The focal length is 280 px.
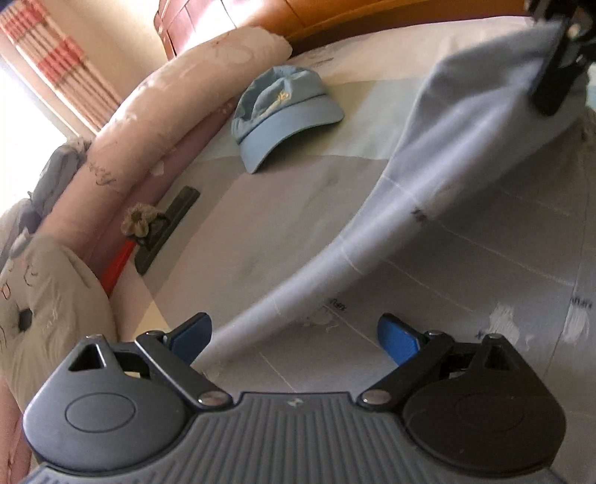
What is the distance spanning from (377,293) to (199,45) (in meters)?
0.767

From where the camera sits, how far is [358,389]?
0.137 meters

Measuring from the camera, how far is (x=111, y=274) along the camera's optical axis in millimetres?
446

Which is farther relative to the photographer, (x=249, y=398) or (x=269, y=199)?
(x=269, y=199)

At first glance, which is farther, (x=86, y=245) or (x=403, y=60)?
(x=86, y=245)

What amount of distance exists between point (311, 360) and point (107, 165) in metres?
0.503

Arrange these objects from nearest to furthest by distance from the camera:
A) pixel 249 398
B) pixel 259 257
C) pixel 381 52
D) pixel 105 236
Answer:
1. pixel 249 398
2. pixel 259 257
3. pixel 381 52
4. pixel 105 236

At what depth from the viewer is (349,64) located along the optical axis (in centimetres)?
41.8

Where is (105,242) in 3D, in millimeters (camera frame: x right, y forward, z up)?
(-373, 453, 19)

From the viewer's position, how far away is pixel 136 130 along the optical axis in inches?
17.61

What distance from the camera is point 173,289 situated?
30.0 cm

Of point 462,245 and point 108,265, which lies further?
point 108,265

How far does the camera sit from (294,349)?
6.85 inches

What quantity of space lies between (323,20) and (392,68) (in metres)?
0.426

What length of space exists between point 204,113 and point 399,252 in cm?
54.1

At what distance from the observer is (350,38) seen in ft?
1.744

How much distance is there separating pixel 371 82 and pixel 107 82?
2.130m

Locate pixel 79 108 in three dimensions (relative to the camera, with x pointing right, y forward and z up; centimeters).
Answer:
(-154.9, 133.2, 103.3)

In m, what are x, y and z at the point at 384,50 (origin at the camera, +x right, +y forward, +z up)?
(0.161, 0.390, 0.370)

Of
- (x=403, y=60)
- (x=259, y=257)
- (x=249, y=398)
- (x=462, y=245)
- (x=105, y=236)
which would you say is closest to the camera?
(x=249, y=398)

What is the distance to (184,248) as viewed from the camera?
0.337 meters

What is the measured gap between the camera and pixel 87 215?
408 mm

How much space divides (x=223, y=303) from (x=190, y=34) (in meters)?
1.255
